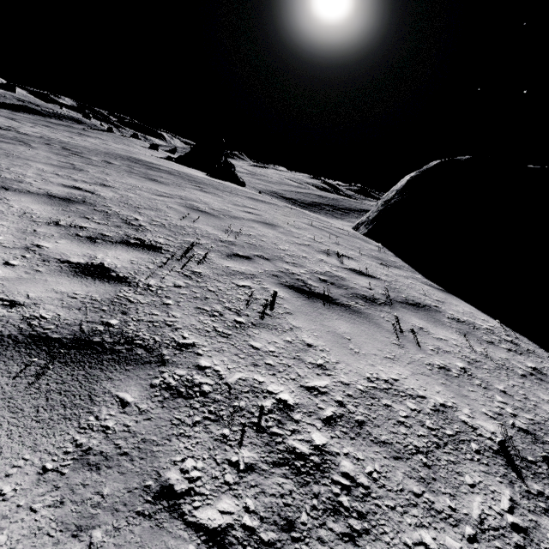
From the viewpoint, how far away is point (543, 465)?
1762mm

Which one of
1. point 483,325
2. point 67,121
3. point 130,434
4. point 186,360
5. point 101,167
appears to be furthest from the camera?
point 67,121

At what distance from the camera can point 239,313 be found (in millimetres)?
2518

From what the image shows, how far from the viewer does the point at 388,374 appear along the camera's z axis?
222cm

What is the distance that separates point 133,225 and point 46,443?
12.1 feet

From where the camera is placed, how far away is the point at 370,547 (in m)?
1.06

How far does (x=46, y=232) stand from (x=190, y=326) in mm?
2303

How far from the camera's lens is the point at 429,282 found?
6.53 meters

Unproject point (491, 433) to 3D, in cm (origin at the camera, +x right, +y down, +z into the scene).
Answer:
(150, 110, 190)

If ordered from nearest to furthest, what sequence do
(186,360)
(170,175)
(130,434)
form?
(130,434)
(186,360)
(170,175)

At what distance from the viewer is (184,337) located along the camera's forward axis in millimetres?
1965

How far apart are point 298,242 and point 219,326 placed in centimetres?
412

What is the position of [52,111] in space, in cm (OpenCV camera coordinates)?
(-4849, -3555, 6003)

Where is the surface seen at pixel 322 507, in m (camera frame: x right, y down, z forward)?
(0.20, 0.97, 1.14)

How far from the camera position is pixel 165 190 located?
8141 millimetres

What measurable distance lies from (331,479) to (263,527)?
39 cm

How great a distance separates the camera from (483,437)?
1.83 metres

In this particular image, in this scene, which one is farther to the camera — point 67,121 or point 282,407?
point 67,121

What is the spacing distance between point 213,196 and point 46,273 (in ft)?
24.3

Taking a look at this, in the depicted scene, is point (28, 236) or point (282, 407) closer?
point (282, 407)

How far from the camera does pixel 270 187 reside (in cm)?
7625

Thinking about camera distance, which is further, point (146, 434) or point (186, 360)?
point (186, 360)

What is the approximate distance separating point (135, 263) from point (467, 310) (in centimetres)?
535
